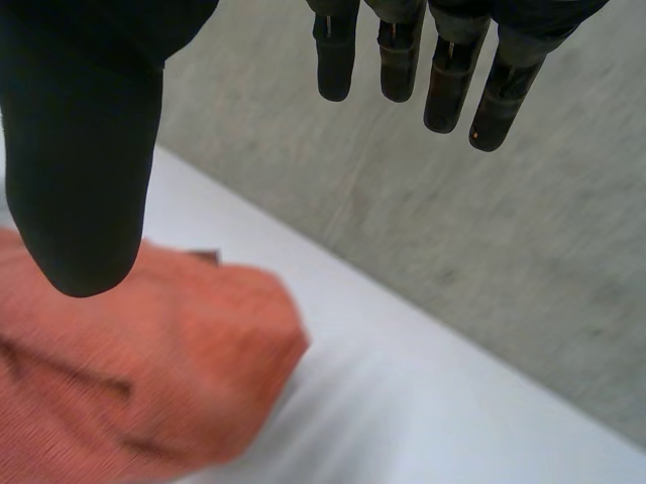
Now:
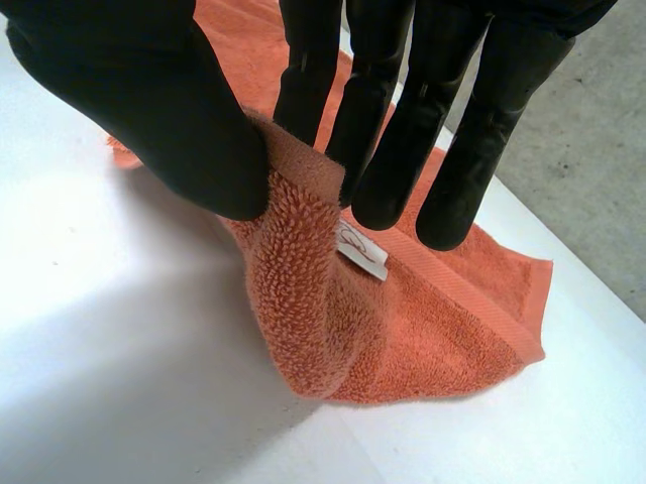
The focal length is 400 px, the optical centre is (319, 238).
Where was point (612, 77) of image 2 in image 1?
[458, 190]
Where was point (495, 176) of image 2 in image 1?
[392, 295]
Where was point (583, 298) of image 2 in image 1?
[507, 405]
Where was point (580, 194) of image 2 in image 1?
[471, 294]
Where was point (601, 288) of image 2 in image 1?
[520, 383]
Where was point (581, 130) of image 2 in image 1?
[452, 238]
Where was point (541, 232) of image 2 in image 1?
[449, 341]
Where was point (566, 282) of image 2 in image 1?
[486, 393]
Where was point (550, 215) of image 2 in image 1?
[453, 319]
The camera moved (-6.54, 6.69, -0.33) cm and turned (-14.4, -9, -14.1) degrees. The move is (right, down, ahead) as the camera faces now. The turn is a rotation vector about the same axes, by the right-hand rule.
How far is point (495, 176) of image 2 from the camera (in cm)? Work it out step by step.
Same point in image 1: (392, 295)
Lens distortion: small
Without the rotation = (392, 295) rotated by (14.4, 9, 14.1) degrees = (454, 220)
Disparity in y = 220 - 176 = 44 px
Pixels from centre = 220 - 238 = -18 px
Depth = (focal length · move down - pixels from centre · move ahead) / disparity = (400 · 6.69 - (-18) · (-0.33)) / 44 = (2676 - 5.94) / 44 = 2670.06 / 44 = 60.7 cm
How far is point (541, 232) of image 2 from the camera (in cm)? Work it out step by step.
Same point in image 1: (449, 341)
Lens distortion: small
Without the rotation = (449, 341) rotated by (14.4, 9, 14.1) degrees = (497, 279)
Disparity in y = 279 - 232 = 47 px
Pixels from centre = 279 - 238 = 41 px
Depth = (focal length · move down - pixels from centre · move ahead) / disparity = (400 · 6.69 - 41 · (-0.33)) / 47 = (2676 - (-13.53)) / 47 = 2689.53 / 47 = 57.2 cm
